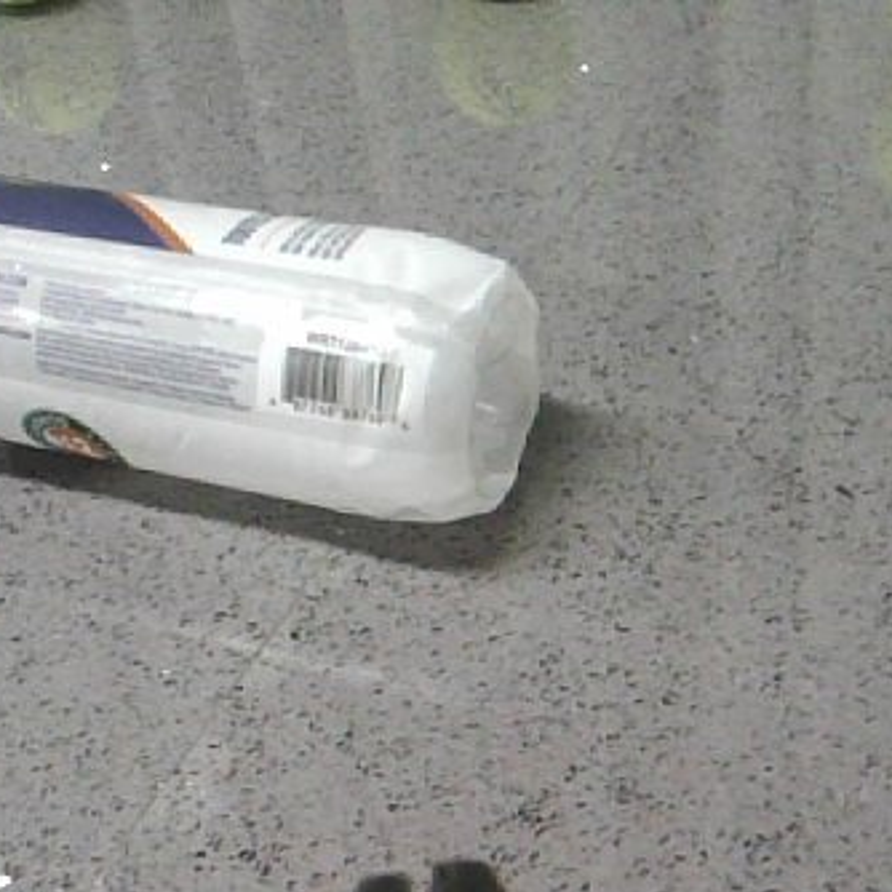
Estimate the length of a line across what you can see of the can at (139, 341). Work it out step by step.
Physical span ≈ 6.9 cm
Endpoints: (116, 459), (168, 200)
Span in pixels = √((168 − 116)² + (459 − 200)²) = 264 px
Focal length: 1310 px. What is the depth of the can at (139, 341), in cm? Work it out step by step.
Distance from the camera = focal length × physical span / span in pixels = 1310 × 6.9 / 264 = 34.2 cm
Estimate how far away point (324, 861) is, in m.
0.29
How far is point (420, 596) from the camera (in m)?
0.34
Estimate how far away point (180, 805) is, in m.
0.30
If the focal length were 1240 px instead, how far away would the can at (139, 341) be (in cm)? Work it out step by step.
Distance from the camera = focal length × physical span / span in pixels = 1240 × 6.9 / 264 = 32.4 cm
